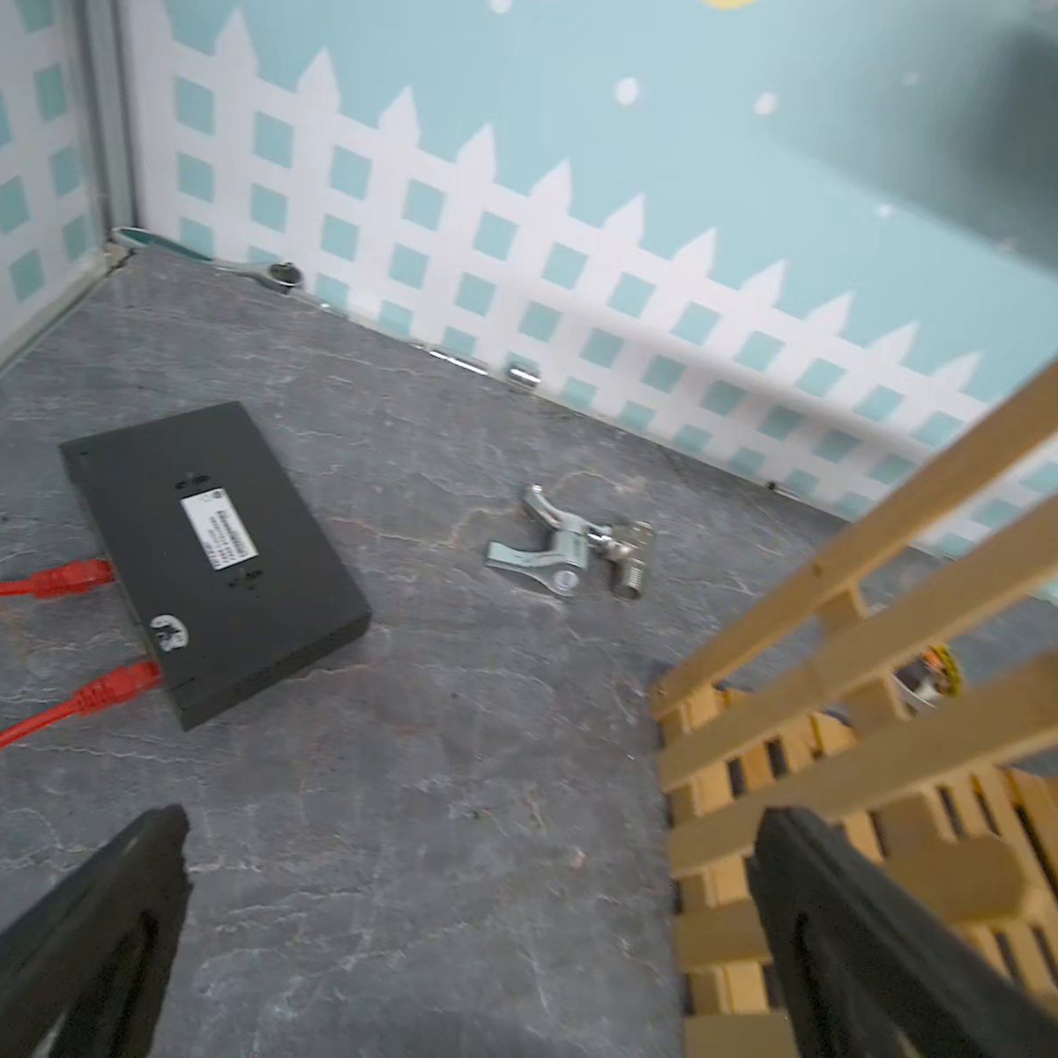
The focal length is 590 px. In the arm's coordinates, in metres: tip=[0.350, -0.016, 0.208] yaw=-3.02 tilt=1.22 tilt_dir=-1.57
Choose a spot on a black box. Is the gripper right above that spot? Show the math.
Black box: pixel (247, 600)
Where the gripper would land: (317, 985)
Error right in the picture ≈ -0.059 m
Error up in the picture ≈ 0.138 m
Picture right, in the arm's axes = (cos(yaw), sin(yaw)) = (cos(-3.02), sin(-3.02)) = (-0.993, -0.121)
Picture up, in the arm's axes = (-sin(yaw), cos(yaw)) = (0.121, -0.993)
Move = error right * picture right + error up * picture up = -0.059 * (-0.993, -0.121) + 0.138 * (0.121, -0.993) = (0.075, -0.130) m
New position = tip + move = (0.350, -0.016) + (0.075, -0.130) = (0.425, -0.146) m
Length of the move = sqrt(0.075^2 + (-0.130)^2) = 0.150 m
Lined up (within 0.02 m)? 0.150 >= 0.02, so no
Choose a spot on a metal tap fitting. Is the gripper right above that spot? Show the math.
Metal tap fitting: pixel (617, 541)
Where the gripper would land: (317, 985)
Error right in the picture ≈ 0.163 m
Error up in the picture ≈ 0.228 m
Picture right, in the arm's axes = (cos(yaw), sin(yaw)) = (cos(-3.02), sin(-3.02)) = (-0.993, -0.121)
Picture up, in the arm's axes = (-sin(yaw), cos(yaw)) = (0.121, -0.993)
Move = error right * picture right + error up * picture up = 0.163 * (-0.993, -0.121) + 0.228 * (0.121, -0.993) = (-0.134, -0.246) m
New position = tip + move = (0.350, -0.016) + (-0.134, -0.246) = (0.216, -0.262) m
Length of the move = sqrt((-0.134)^2 + (-0.246)^2) = 0.280 m
Lined up (within 0.02 m)? 0.280 >= 0.02, so no
